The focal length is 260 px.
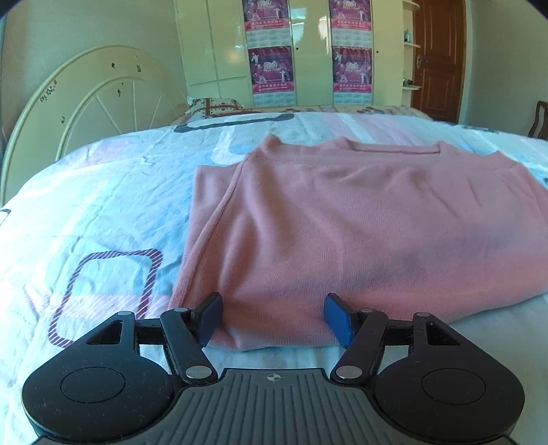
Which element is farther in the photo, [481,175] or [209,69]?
[209,69]

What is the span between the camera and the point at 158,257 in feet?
0.67

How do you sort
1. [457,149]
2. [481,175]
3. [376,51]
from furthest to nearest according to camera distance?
[376,51], [457,149], [481,175]

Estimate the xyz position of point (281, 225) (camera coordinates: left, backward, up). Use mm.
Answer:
(-5, -204, 10)

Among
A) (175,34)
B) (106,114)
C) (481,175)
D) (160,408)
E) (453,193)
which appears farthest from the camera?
(175,34)

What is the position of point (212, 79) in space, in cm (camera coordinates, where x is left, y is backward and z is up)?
(56.2, -196.7, 143.8)

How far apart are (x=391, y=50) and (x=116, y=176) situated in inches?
101.28

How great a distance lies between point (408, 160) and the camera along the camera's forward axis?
304 mm

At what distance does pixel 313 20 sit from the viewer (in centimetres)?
161.1

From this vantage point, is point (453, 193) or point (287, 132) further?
point (287, 132)

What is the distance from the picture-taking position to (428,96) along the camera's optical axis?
2396 mm

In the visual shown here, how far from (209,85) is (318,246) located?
2.38 m

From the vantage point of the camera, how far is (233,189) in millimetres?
253

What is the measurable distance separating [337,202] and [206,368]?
0.613ft

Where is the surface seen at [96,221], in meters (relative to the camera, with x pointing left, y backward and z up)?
(0.213, -0.253, 0.020)

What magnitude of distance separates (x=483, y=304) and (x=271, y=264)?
6.27 inches

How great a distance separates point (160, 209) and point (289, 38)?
2.27m

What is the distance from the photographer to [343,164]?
283 millimetres

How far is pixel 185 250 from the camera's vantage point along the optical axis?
0.20m

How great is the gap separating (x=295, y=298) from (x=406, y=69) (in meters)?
3.16

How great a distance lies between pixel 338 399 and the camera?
51mm

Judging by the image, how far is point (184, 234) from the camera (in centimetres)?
22.5

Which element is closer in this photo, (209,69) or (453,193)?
(453,193)
